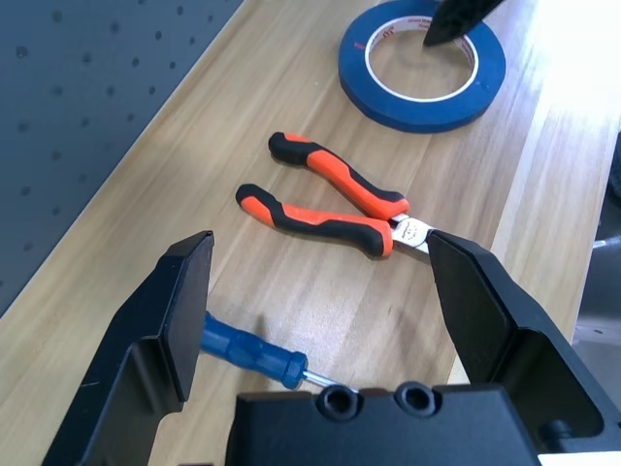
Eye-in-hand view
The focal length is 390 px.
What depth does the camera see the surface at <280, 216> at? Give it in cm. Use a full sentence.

The distance from the camera to the surface at <280, 216> comes out to 23.0 centimetres.

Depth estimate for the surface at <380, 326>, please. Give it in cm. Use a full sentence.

The distance from the camera to the surface at <380, 326> is 20.9 centimetres.

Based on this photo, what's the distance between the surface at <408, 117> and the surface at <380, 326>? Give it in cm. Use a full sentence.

The distance separating the surface at <408, 117> and the surface at <380, 326> is roughly 13.7 centimetres.

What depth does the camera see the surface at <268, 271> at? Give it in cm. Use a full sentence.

The z-distance from the camera to the surface at <268, 271> is 22.5 centimetres.

